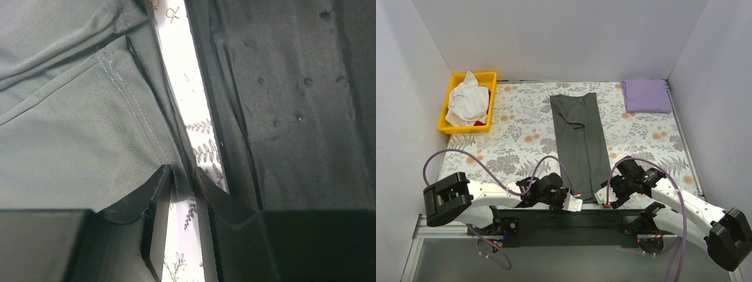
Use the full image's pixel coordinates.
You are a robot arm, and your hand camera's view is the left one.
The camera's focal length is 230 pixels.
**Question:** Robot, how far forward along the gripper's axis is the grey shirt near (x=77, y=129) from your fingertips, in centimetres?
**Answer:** About 3.4 cm.

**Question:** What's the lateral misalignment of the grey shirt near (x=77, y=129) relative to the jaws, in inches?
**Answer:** Left 3.1 in.

